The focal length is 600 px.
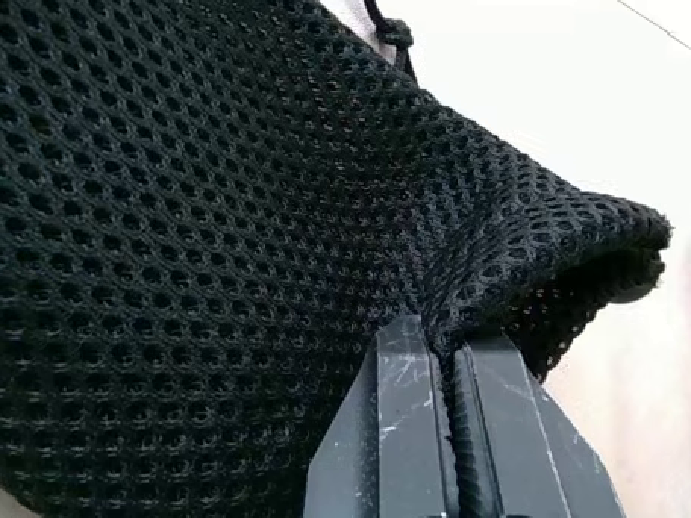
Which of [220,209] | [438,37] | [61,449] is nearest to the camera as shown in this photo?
[61,449]

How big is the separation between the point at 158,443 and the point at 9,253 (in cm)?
3.1

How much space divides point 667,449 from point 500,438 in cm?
15.8

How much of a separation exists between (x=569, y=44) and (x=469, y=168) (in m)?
0.117

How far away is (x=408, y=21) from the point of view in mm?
156

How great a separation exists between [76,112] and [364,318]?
2.21 inches

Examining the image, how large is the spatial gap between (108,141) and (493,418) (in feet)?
0.222

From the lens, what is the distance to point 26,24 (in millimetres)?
89

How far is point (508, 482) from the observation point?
5.8 centimetres

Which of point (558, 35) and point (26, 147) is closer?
point (26, 147)

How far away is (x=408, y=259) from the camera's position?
11.3 centimetres

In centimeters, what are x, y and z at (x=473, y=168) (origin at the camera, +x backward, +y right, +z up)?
(-11.5, 2.5, 1.7)

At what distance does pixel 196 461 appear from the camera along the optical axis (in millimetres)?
82

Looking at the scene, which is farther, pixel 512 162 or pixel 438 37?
pixel 438 37

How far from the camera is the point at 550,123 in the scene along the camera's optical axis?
7.36 inches

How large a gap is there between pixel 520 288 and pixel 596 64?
0.161m

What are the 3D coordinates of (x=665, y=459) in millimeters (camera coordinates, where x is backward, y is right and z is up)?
(-185, 105, -65)

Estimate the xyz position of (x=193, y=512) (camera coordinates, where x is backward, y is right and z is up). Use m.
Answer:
(-0.081, -0.021, -0.035)

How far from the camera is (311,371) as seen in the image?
0.325ft

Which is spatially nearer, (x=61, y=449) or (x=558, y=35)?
(x=61, y=449)

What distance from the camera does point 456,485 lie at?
6.2 cm

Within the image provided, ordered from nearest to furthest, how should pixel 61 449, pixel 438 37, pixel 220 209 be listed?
pixel 61 449 < pixel 220 209 < pixel 438 37

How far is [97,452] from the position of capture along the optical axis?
0.077 meters
